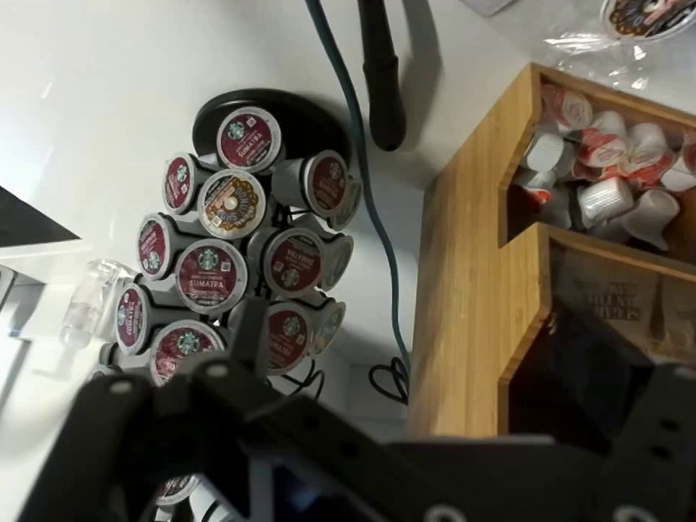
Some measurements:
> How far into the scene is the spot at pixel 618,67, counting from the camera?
36.8 cm
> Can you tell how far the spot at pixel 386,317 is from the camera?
82.1 cm
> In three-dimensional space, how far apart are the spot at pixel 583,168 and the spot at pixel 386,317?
45.9 cm
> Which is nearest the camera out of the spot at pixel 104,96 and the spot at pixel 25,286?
the spot at pixel 104,96
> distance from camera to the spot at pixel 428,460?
9.2 cm
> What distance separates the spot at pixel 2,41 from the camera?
41.2 cm
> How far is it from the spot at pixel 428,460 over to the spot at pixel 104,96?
46.6 cm
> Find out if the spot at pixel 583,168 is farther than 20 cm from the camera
yes
